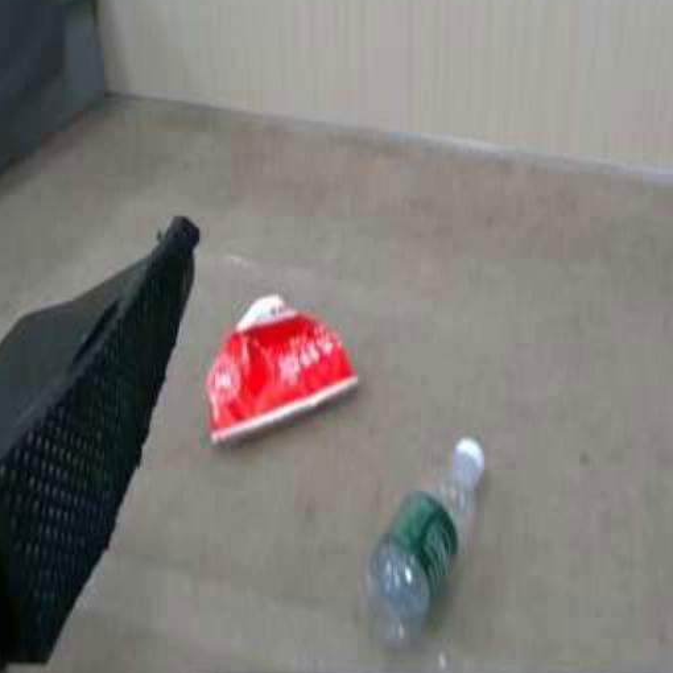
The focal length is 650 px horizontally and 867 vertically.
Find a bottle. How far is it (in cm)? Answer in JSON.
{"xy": [409, 564], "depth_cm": 51.3}
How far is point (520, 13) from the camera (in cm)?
112.5
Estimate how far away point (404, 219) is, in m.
1.034
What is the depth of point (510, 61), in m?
1.158
